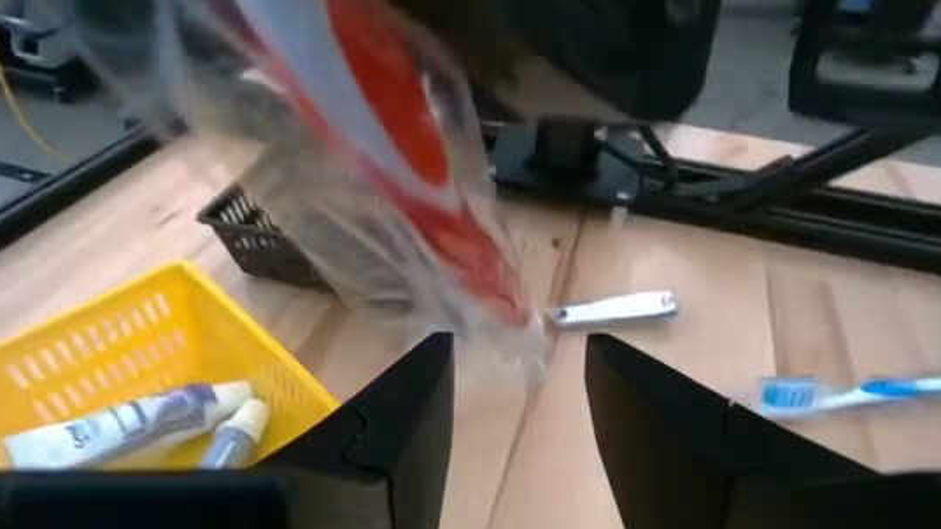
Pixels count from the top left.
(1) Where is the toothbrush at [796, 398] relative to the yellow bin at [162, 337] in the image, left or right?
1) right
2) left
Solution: 1
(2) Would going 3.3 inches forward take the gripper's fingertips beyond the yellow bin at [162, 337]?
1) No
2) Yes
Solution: 1
